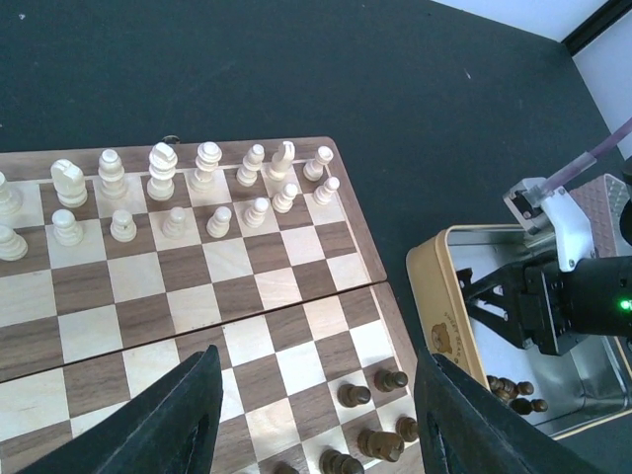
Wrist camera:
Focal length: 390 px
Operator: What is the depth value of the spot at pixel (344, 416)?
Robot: The spot at pixel (344, 416) sits about 27.0 cm away.
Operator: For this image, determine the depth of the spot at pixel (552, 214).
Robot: The camera is 28.5 cm from the spot at pixel (552, 214).
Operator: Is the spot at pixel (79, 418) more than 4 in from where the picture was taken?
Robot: yes
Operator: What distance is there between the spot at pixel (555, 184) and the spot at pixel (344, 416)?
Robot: I get 23.9 cm.
